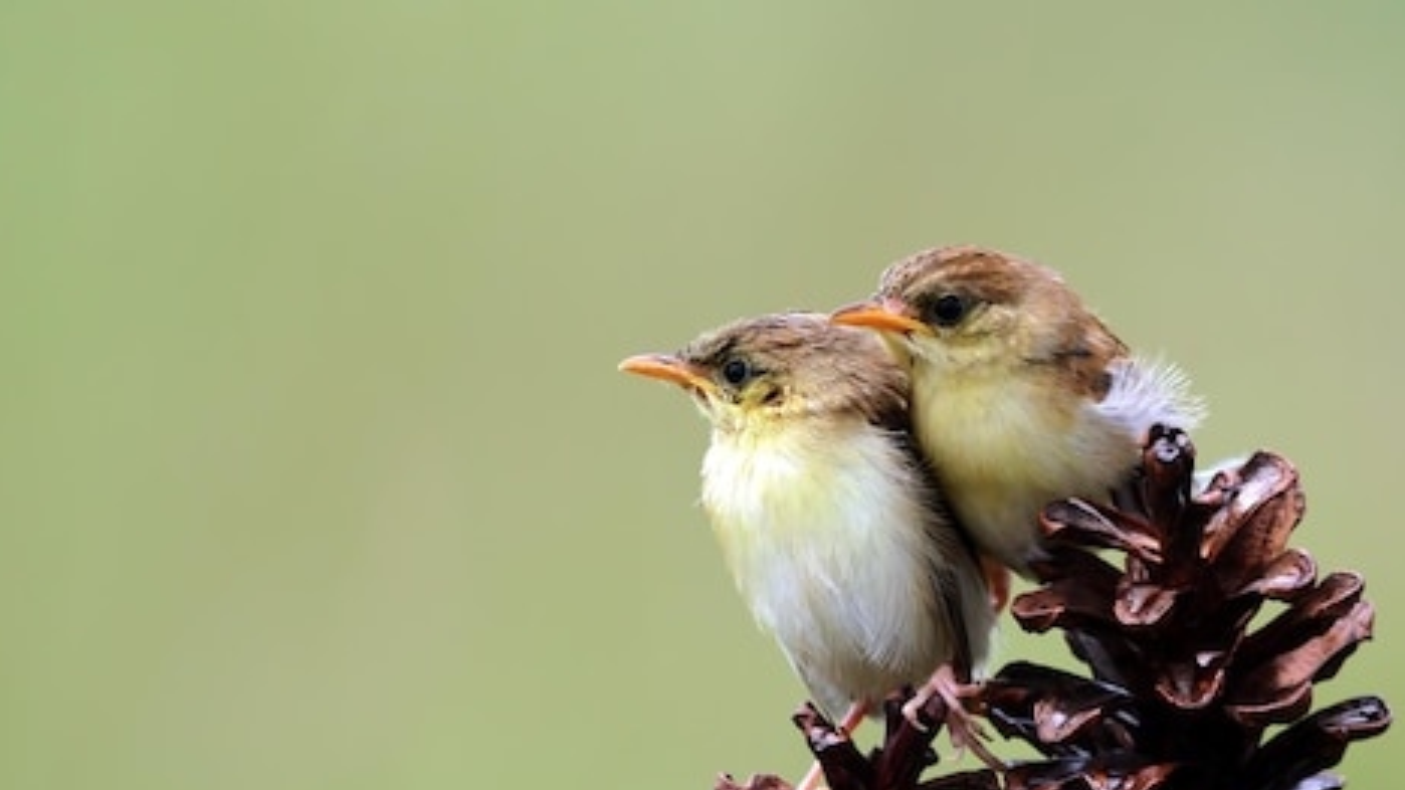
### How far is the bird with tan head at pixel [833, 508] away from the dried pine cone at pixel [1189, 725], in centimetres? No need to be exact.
10

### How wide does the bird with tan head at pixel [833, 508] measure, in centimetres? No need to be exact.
3

